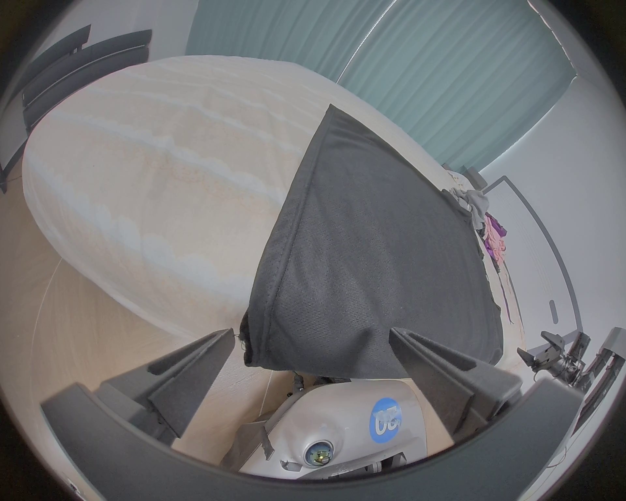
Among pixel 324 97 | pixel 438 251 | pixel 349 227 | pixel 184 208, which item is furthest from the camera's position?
pixel 324 97

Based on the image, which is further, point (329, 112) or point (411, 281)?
point (329, 112)

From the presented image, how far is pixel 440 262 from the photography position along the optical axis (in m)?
0.214

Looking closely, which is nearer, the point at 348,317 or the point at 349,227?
the point at 348,317

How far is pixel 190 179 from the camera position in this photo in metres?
0.100

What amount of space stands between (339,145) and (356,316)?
22.5 centimetres

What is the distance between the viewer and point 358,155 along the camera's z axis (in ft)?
0.763

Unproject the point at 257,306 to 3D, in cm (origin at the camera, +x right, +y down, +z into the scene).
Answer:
(-3.1, 3.1, 9.0)

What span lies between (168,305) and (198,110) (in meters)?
0.201

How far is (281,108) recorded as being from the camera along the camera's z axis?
218mm

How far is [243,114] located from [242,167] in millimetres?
107

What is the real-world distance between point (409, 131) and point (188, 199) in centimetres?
184.4

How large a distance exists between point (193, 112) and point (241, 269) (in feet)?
0.619

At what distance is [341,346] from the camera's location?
10.0 centimetres

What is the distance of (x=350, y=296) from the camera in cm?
11.4

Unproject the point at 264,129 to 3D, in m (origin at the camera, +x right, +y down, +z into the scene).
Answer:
(-0.056, -0.142, 0.168)

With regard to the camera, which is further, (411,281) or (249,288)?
(411,281)

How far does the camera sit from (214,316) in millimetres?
90

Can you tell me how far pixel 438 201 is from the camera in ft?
1.197

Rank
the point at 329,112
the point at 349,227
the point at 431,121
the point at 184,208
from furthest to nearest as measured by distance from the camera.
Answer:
the point at 431,121 → the point at 329,112 → the point at 349,227 → the point at 184,208

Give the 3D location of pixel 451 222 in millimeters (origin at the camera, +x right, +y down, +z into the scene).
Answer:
(345, -69, 344)

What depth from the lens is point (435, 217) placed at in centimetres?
28.3

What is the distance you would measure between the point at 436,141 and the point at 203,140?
196.3cm
